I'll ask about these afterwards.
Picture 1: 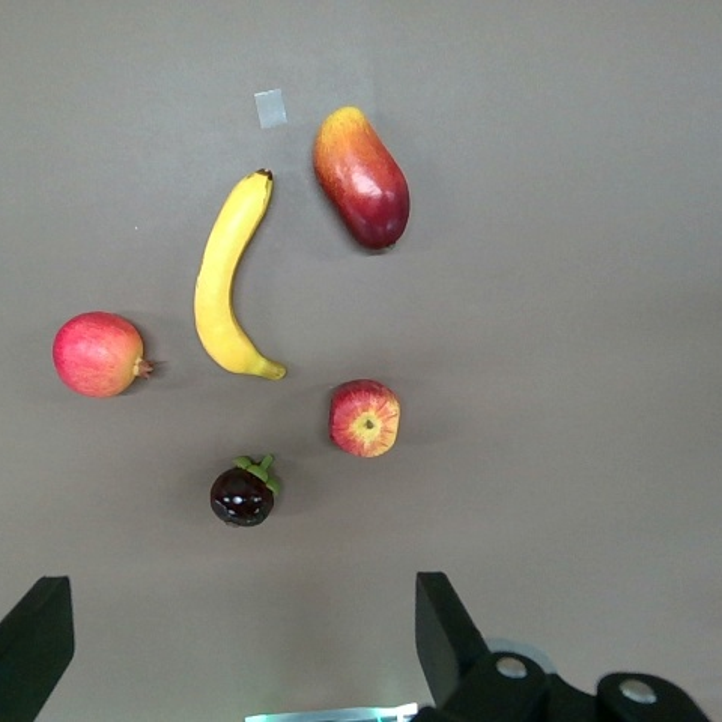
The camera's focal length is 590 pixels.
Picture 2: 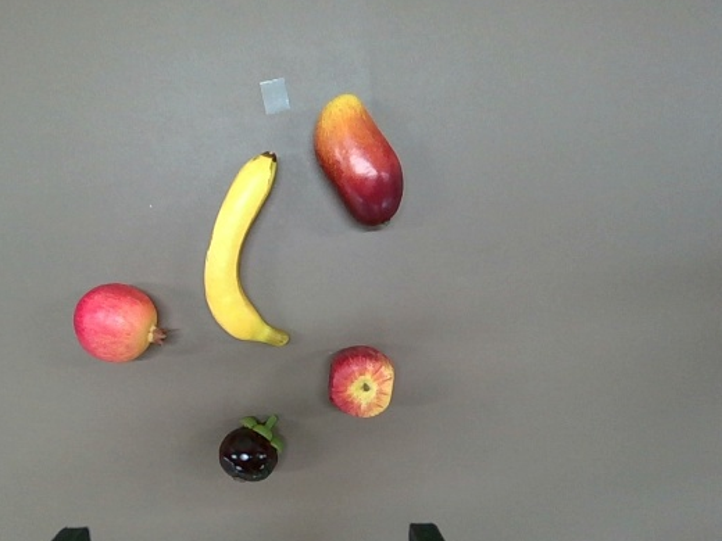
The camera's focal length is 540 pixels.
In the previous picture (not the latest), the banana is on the left.
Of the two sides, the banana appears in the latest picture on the left.
